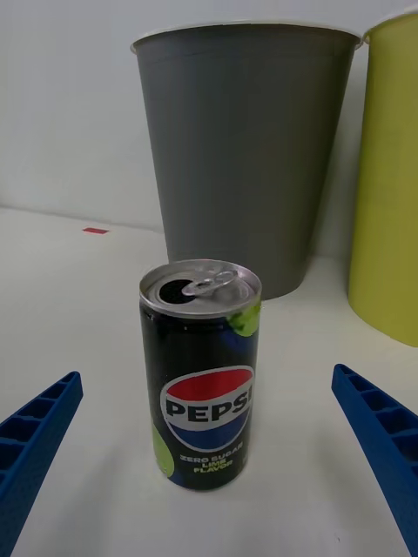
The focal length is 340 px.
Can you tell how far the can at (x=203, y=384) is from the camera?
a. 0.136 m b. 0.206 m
a.

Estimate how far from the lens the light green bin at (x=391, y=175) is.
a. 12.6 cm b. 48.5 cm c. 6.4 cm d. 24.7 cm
d.

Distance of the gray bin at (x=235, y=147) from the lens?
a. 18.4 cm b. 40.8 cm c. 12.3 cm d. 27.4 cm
d.

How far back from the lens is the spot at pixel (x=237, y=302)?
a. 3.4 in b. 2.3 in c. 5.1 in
c.

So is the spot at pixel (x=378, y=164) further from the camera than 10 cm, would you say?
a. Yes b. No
a.

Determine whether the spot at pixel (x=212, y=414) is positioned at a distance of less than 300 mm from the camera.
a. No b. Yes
b.

